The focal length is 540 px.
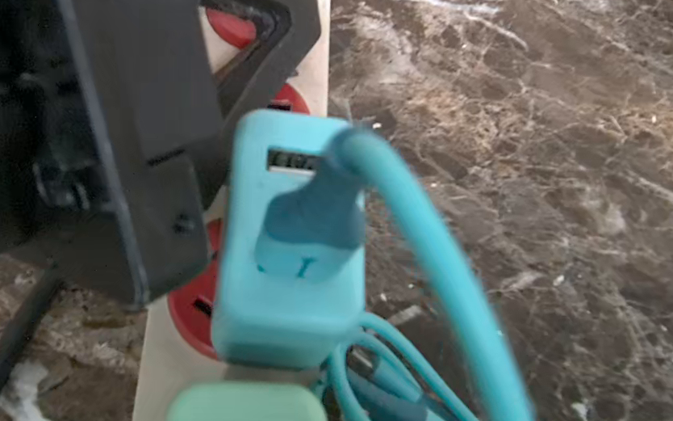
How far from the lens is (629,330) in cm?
18.3

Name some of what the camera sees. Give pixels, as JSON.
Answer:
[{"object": "blue charger", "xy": [286, 240]}]

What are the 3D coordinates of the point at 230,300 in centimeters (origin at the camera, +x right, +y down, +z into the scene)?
(-1.8, 1.4, 8.7)

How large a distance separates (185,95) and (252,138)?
0.024 metres

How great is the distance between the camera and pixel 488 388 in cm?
6.4

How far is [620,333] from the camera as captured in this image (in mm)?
182

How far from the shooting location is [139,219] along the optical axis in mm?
69

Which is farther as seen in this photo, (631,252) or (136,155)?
(631,252)

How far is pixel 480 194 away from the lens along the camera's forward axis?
19.3cm

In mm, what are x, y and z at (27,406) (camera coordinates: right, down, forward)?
(-93, 55, 148)

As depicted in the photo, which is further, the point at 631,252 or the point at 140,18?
the point at 631,252

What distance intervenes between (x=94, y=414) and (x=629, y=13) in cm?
23.5

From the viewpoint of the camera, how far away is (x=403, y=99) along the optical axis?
0.667 ft

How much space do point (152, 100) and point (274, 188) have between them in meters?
0.029

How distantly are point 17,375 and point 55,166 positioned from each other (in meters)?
0.105

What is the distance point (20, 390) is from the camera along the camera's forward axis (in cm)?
15.0

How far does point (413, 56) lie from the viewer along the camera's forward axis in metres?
0.211

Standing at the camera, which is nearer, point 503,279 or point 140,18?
point 140,18
